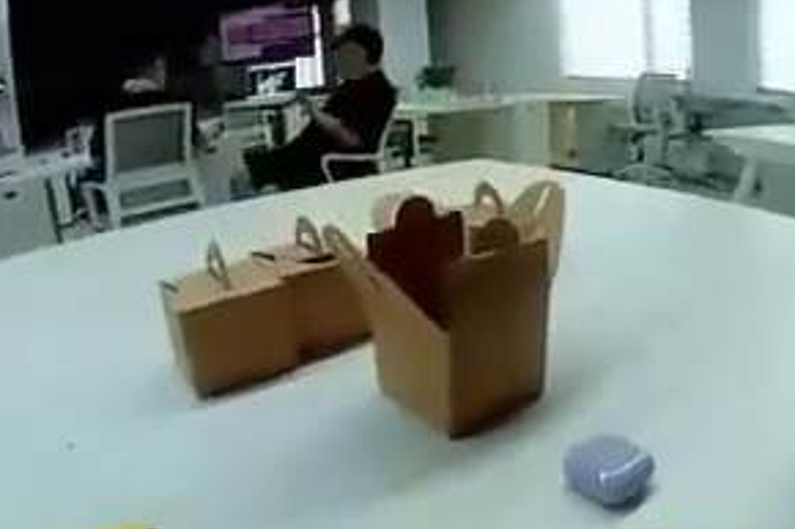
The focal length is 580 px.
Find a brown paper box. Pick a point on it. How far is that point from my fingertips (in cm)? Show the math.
Where the fingertips would meet: at (371, 501), depth ≈ 12.4 cm
Brown paper box: at (459, 300), depth ≈ 36.1 cm
Ahead = object depth - fingertip depth = 36.1 - 12.4 = 23.7 cm
Right of the fingertips ≈ 5.0 cm
Down from the fingertips ≈ -3.7 cm
Straight-line distance = sqrt(ahead^2 + right^2 + down^2) = sqrt(23.7^2 + 5.0^2 + (-3.7)^2) = 24.5 cm
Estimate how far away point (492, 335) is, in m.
0.384
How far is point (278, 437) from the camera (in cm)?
41.2
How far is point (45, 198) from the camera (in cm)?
276.1
